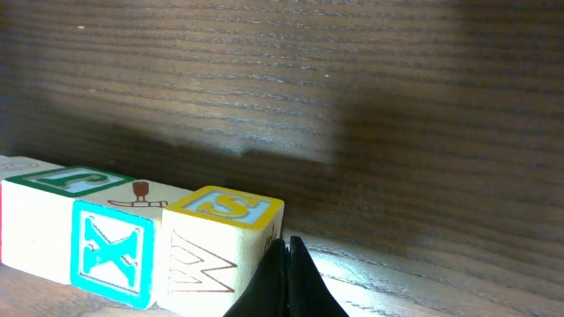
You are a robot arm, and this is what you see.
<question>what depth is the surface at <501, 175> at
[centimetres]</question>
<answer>8.8</answer>
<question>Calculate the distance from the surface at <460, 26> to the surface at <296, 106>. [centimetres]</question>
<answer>5.6</answer>
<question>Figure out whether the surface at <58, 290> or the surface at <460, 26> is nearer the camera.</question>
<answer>surface at <460, 26></answer>
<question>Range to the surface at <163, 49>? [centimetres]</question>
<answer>11.1</answer>
